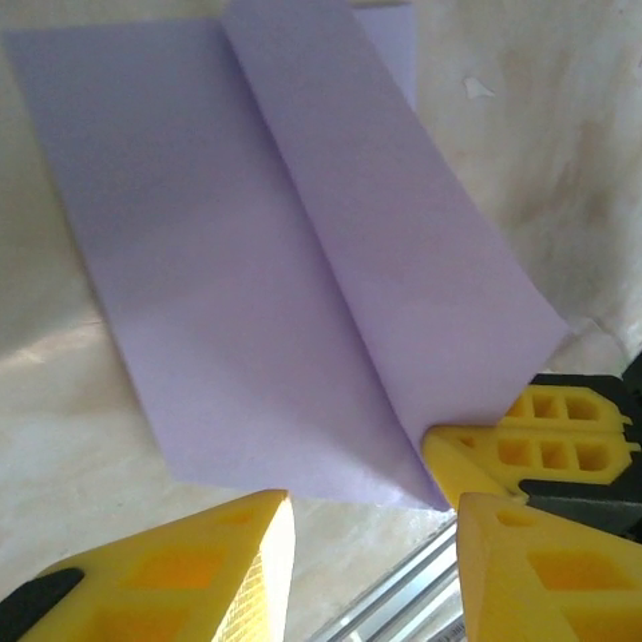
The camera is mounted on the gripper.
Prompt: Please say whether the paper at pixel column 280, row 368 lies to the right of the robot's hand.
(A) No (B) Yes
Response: A

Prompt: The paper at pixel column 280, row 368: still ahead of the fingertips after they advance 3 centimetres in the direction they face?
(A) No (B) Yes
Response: B

